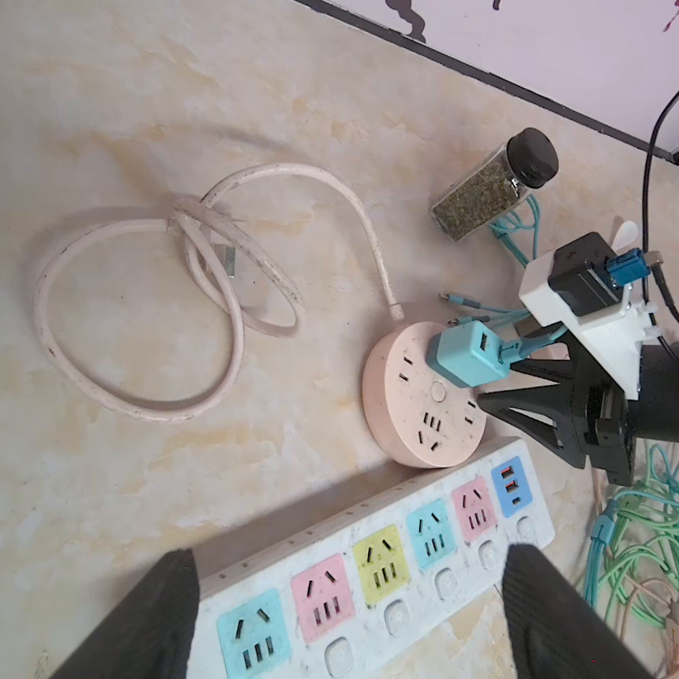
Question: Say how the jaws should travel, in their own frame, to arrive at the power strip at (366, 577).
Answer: Right 0.013 m, then down 0.169 m, then forward 0.119 m

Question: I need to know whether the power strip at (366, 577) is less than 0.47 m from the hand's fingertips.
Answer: Yep

